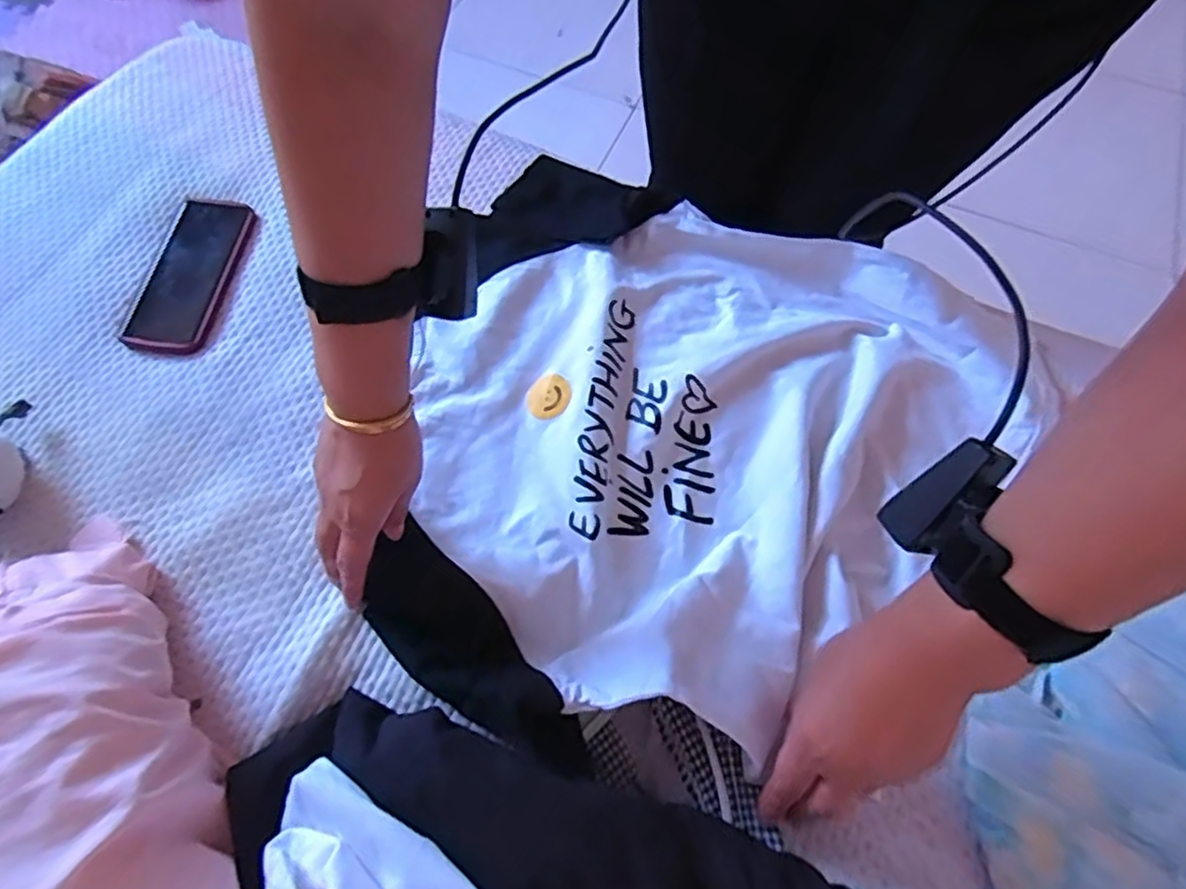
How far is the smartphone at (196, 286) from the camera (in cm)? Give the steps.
Edge pixels: (229, 202), (156, 353)
True size across the view ≈ 16.2 cm
Size in the image = sqrt((229 - 156)^2 + (353 - 202)^2) = 168 px
Focal length ≈ 690 px
Distance = focal length * true size / size in the image = 690 * 16.2 / 168 = 66.5 cm
